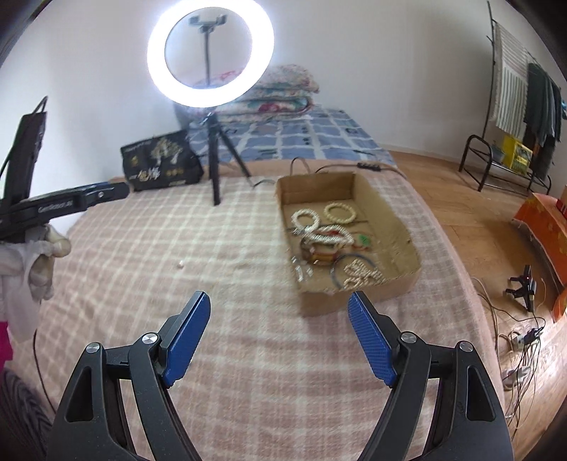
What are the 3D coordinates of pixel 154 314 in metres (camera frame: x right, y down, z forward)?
(-0.180, 0.113, 0.264)

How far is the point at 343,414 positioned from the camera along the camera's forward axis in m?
0.165

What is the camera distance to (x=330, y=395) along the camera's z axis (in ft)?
0.603

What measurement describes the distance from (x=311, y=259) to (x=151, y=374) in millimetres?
272

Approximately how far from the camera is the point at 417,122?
52.48 inches

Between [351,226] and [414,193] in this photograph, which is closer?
[351,226]

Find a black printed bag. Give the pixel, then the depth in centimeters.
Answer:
(161, 161), 49.5 centimeters

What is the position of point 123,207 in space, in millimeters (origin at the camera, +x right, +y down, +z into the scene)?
(-422, -76, 481)

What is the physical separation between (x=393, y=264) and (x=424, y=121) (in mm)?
1740

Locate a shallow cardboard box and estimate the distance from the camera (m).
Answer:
[397,226], 0.296 m

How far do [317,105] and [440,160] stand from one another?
3.839 ft

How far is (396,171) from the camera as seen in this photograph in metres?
0.550

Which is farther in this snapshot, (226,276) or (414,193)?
(414,193)

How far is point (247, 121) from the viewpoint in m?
1.063

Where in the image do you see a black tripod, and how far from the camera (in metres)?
[212,166], 0.444 metres

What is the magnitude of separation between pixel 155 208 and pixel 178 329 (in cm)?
47.8

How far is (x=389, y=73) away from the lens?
111.8 cm

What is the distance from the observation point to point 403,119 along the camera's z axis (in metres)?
1.346

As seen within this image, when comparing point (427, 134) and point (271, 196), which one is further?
point (427, 134)

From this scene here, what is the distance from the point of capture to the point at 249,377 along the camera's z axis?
0.675 ft
